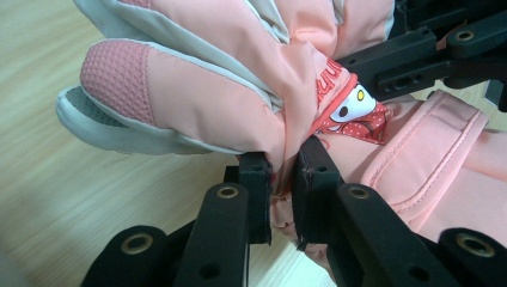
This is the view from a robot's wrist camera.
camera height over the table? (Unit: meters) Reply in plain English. The camera is at 0.227 m.
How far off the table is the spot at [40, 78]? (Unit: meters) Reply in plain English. Its height is 0.000 m.
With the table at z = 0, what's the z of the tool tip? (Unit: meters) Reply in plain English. The drop is 0.124 m.
